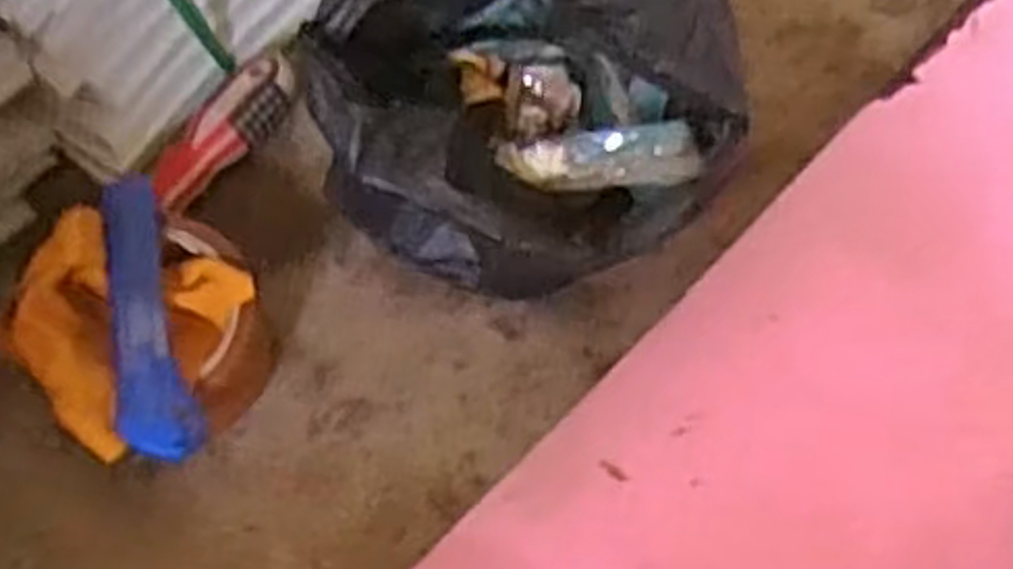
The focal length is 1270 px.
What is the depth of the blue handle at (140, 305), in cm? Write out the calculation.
Endpoints: (110, 184), (168, 462)
True size ≈ 12.0 cm
Size in pixels = √((168 - 110)² + (462 - 184)²) = 284 px
Distance from the camera = focal length · true size / size in pixels = 1270 · 12.0 / 284 = 53.7 cm
